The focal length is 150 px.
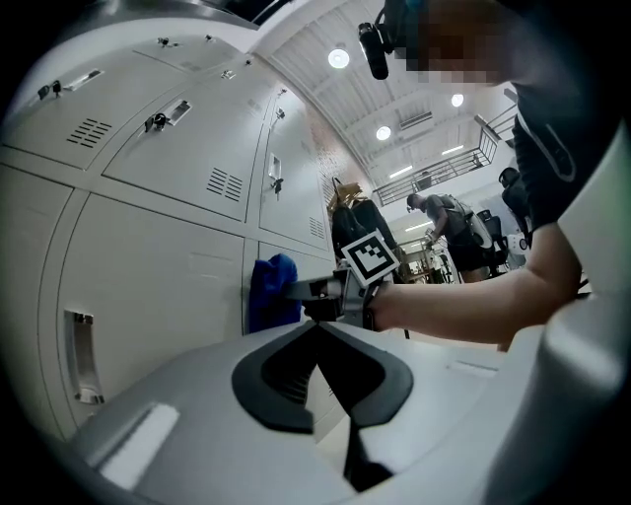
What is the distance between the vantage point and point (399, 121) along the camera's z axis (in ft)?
9.60

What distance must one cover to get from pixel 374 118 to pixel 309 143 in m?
4.07

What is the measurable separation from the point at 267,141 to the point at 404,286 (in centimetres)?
53.6

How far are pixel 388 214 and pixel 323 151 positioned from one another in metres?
2.54

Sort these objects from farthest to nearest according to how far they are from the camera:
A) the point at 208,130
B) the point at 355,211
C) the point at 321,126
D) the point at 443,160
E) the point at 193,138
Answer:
the point at 443,160
the point at 321,126
the point at 355,211
the point at 208,130
the point at 193,138

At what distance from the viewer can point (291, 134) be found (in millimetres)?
549

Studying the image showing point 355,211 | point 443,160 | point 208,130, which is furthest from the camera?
point 443,160

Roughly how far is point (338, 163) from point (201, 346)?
10.698ft

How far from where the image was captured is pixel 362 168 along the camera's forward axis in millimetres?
4084

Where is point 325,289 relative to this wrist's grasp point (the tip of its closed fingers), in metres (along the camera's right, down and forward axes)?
(0.008, 0.004, 0.108)

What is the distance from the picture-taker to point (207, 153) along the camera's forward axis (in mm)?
231

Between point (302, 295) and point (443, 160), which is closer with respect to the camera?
point (302, 295)

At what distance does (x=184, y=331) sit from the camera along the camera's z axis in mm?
141

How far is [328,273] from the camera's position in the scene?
0.45 meters

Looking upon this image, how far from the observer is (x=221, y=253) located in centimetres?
21.6

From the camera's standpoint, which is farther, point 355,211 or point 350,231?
point 355,211

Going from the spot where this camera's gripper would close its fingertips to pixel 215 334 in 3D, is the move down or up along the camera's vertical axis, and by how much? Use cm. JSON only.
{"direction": "down", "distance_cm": 6.5}

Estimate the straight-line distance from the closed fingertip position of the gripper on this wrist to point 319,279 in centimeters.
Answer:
11.2

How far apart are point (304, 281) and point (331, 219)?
3.596 ft

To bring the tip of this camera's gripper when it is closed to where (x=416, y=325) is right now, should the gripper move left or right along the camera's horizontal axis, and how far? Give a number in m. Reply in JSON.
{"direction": "right", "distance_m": 0.137}

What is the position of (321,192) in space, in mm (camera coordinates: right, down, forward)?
(27, -241, 589)

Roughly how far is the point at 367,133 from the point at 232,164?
15.168 ft

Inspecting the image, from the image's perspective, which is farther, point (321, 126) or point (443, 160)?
point (443, 160)

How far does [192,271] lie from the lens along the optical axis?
0.17 meters

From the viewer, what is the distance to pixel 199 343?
0.15m

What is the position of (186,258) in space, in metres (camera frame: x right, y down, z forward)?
(-0.181, 0.011, 0.172)

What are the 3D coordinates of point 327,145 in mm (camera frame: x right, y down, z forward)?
(257, -2162, 2665)
